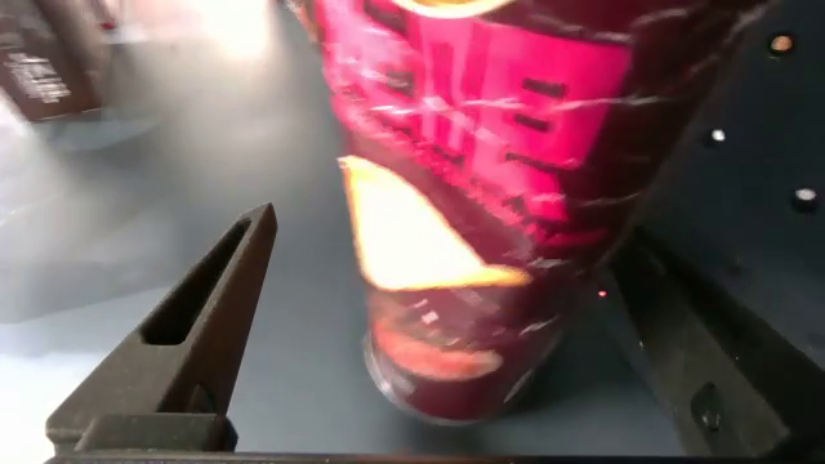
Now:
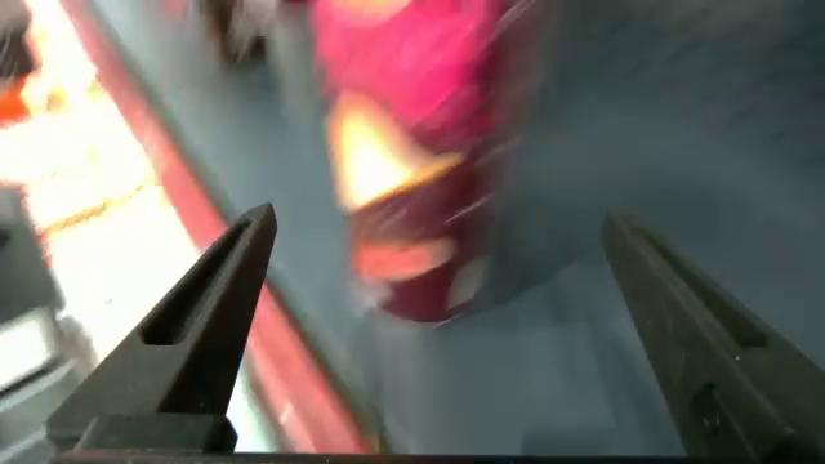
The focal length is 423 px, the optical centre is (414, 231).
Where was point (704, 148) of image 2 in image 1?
[661, 406]
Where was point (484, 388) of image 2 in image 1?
out of view
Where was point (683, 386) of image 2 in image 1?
on the gripper
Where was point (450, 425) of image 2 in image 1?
out of view
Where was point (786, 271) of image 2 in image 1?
out of view
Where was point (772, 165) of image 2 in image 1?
out of view
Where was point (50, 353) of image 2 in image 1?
out of view
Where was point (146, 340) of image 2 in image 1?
on the gripper
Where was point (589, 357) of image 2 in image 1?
out of view
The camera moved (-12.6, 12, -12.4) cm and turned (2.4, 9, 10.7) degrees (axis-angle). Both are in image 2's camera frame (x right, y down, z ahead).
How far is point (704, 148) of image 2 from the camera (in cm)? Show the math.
Match in image 1: (661, 406)
Lens distortion: small
Corrected for the turn = (661, 406) rotated by (-2.4, -9, -10.7) degrees = (609, 372)
Shift in y = 372 - 148 = 224 px
Pixels from centre = 372 - 231 = 141 px
Depth = (focal length * move down - pixels from centre * move ahead) / shift = (423 * 12 - 141 * (-12.4)) / 224 = (5076 - (-1748.4)) / 224 = 6824.4 / 224 = 30.5 cm
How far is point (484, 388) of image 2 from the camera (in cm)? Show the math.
Match in image 1: out of view, so can't triangulate
Depth: about 18.6 cm
